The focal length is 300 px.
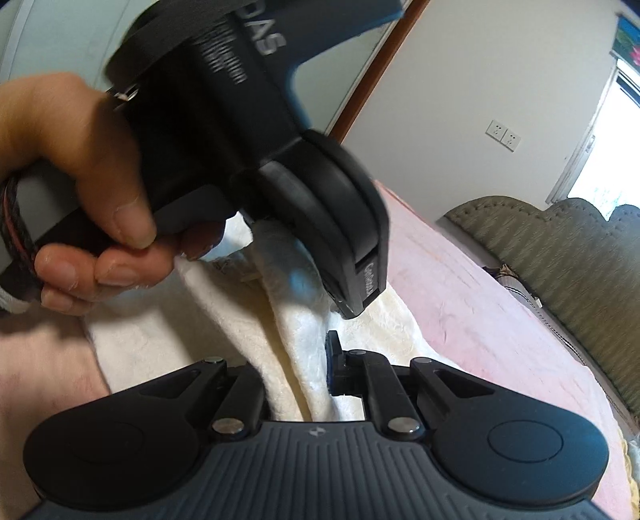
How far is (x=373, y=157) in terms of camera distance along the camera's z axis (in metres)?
1.623

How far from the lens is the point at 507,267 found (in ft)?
4.169

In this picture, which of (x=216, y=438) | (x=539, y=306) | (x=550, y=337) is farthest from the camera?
(x=539, y=306)

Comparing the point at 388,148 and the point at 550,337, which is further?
the point at 388,148

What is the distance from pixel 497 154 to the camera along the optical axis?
1.259 metres

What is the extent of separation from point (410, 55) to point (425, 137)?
54.3 cm

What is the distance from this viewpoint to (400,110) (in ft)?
4.865

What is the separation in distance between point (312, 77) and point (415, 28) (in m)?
0.803

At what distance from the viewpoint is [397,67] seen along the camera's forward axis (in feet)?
4.680

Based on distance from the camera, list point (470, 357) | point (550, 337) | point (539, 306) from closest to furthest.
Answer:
point (470, 357) < point (550, 337) < point (539, 306)

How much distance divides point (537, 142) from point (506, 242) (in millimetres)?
564

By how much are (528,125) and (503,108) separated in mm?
162

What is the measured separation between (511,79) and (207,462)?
5.979ft

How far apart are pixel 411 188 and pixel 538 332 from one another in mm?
1134

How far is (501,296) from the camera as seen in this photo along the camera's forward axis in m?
0.620

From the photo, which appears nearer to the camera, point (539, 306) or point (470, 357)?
point (470, 357)

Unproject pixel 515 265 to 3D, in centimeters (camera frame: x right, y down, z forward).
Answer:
(96.1, -2.6, 126.6)

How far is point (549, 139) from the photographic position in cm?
109.3

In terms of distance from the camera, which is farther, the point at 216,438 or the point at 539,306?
the point at 539,306

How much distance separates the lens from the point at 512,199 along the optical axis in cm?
123.7

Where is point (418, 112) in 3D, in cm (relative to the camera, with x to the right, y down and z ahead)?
(53.6, -87.4, 143.1)

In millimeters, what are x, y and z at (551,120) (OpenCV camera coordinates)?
(1191, -780, 1059)

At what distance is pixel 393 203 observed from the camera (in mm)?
724
